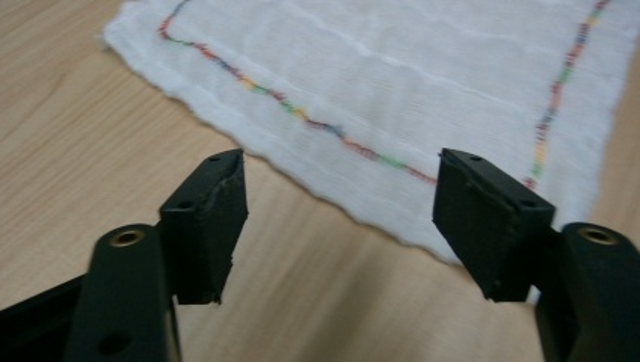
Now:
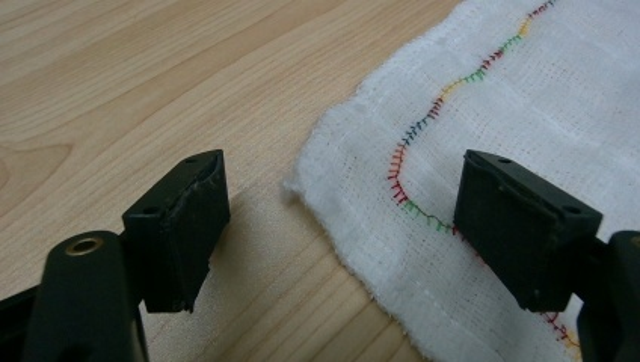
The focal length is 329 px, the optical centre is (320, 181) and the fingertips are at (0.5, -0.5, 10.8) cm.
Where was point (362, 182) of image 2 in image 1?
[143, 33]
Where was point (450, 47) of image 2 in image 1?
out of view
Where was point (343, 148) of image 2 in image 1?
[133, 20]
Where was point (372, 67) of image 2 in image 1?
out of view
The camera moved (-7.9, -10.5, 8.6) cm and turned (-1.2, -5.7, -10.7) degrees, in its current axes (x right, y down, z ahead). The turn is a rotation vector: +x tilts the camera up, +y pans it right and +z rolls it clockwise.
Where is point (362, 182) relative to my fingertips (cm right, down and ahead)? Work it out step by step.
Same point in image 1: (143, 33)
Lens distortion: small
Without the rotation = (143, 33) rotated by (1.2, 5.7, 10.7) degrees = (211, 5)
Parallax in y = 5 − 182 = -177 px
Pixels from centre = 5 − 181 = -176 px
Depth = (focal length × move down − pixels from centre × move ahead) ÷ parallax = (329 × (-10.5) − (-176) × 8.6) ÷ (-177) = (-3454.5 − (-1513.6)) ÷ (-177) = -1940.9 ÷ (-177) = 11.0 cm
Right of the camera = (x − centre x) × depth ÷ focal length = (362 − 320) × 11.0 ÷ 329 = 1.4 cm
Down from the camera = (y − centre y) × depth ÷ focal length = (182 − 181) × 11.0 ÷ 329 = 0.0 cm
From the fingertips = (right, down, depth) − fingertips = (1.4, 0.0, 11.0) − (0.5, -0.5, 10.8) = (0.9, 0.5, 0.2) cm
Would closing now pinch that exact spot? yes
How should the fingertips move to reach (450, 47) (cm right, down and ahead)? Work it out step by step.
Same point in image 1: out of view, so can't triangulate
Depth ≈ 13.6 cm
Right of the camera = (x − centre x) × depth ÷ focal length = (450 − 320) × 13.6 ÷ 329 = 5.4 cm
Down from the camera = (y − centre y) × depth ÷ focal length = (47 − 181) × 13.6 ÷ 329 = -5.5 cm
From the fingertips = (right, down, depth) − fingertips = (5.4, -5.5, 13.6) − (0.5, -0.5, 10.8) = (4.9, -5.0, 2.8) cm
Would closing now pinch that exact spot? no
